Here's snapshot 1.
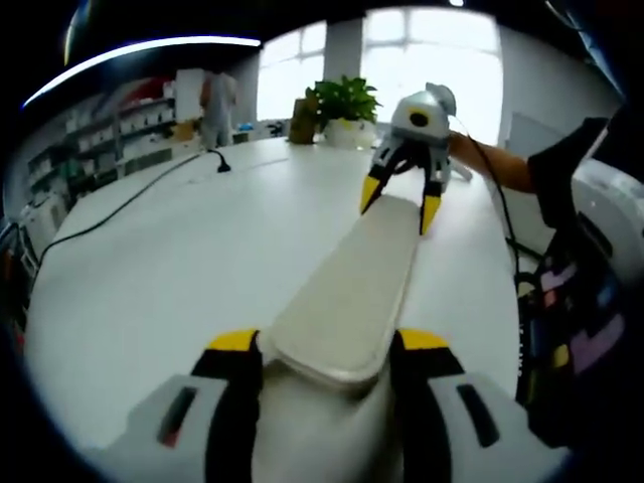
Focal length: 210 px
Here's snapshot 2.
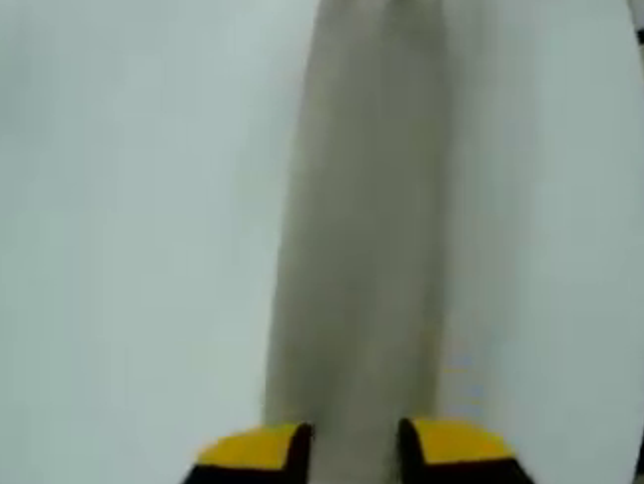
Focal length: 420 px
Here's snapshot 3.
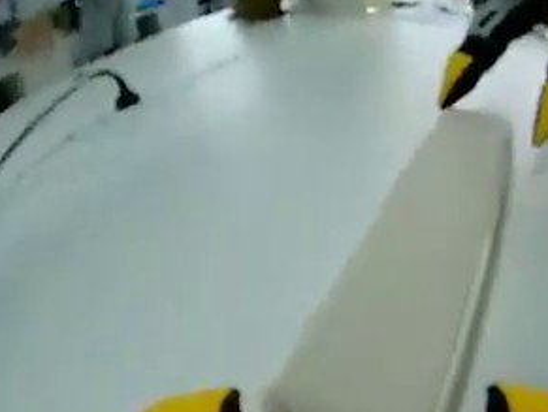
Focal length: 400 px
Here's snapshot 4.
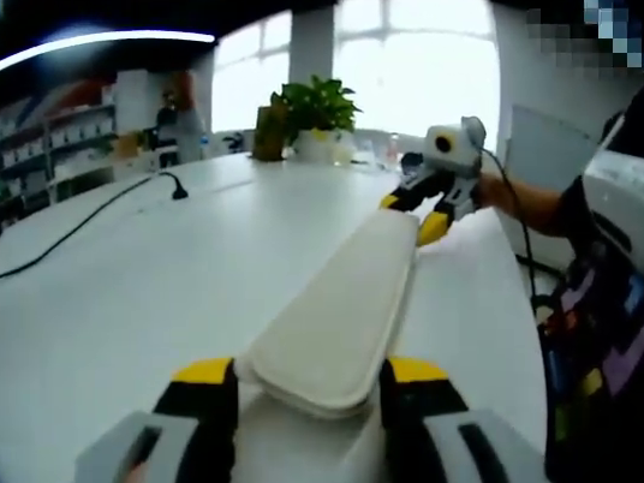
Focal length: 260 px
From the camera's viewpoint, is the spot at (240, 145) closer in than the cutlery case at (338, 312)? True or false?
false
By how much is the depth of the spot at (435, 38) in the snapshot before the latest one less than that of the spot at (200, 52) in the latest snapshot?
2.774 m
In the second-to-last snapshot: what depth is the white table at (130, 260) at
0.231 m
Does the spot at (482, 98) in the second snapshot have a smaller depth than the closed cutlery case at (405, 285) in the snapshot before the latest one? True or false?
false
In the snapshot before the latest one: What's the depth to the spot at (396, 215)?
0.185 m
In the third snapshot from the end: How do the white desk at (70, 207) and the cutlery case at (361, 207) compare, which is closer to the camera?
the cutlery case
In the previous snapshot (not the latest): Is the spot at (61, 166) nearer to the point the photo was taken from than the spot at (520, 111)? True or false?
false
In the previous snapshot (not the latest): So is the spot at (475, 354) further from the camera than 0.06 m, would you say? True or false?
true
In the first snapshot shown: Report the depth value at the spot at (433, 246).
0.223 m
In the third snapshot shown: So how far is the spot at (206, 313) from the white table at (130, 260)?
0.074 m
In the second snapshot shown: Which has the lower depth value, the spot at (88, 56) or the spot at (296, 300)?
the spot at (296, 300)
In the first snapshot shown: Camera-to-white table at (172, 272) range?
0.156 m
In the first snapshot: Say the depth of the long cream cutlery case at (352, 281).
0.130 m
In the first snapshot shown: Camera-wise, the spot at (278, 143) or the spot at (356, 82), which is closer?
the spot at (356, 82)
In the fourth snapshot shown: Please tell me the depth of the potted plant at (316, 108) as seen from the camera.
0.899 m
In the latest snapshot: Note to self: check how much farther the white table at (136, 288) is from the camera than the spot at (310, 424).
0.084 m
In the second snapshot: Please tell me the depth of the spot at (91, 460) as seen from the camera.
0.143 m
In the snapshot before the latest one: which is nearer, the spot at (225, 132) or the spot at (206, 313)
the spot at (206, 313)
